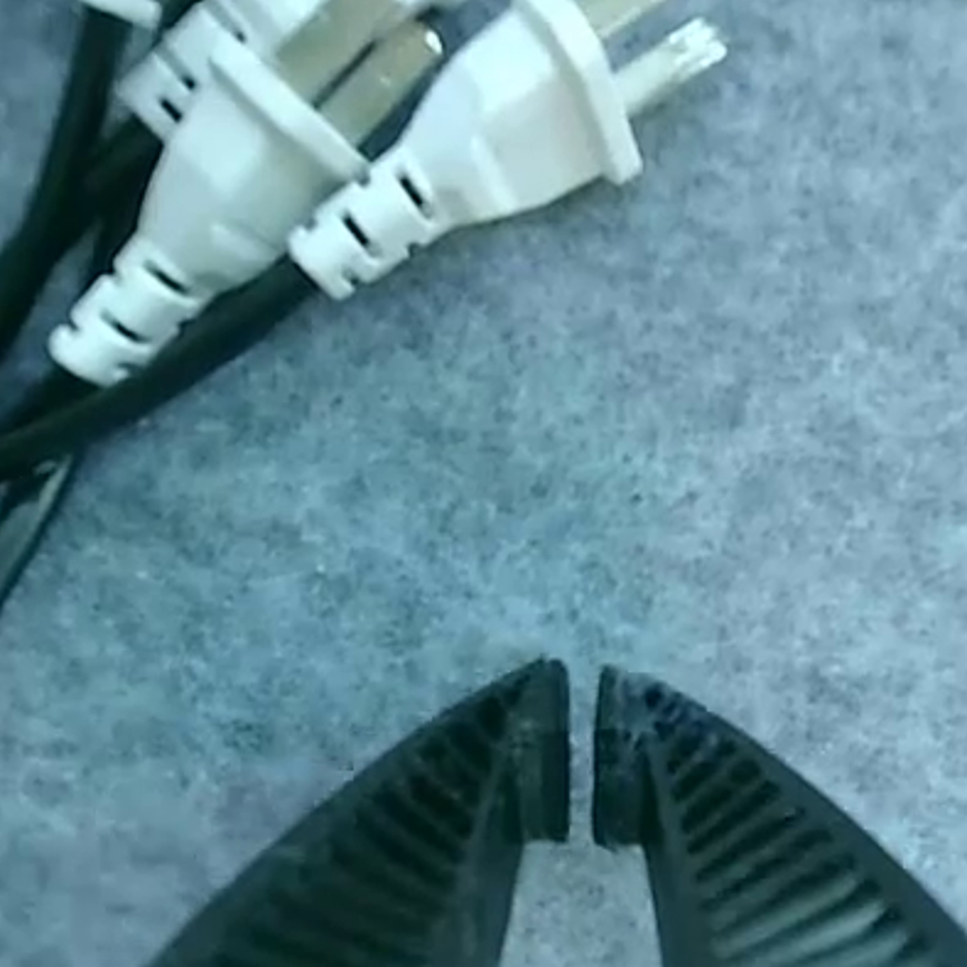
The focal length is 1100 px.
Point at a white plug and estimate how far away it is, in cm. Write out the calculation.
Position in the image: (526, 114)
Opposite edges: (449, 62), (588, 183)
Apparent size = sqrt((588 - 449)**2 + (183 - 62)**2) = 184 px
True size ~ 1.9 cm
Distance = focal length * true size / apparent size = 1100 * 1.9 / 184 = 11.4 cm
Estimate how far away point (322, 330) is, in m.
0.13
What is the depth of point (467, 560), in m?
0.13
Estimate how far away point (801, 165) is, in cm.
13.0
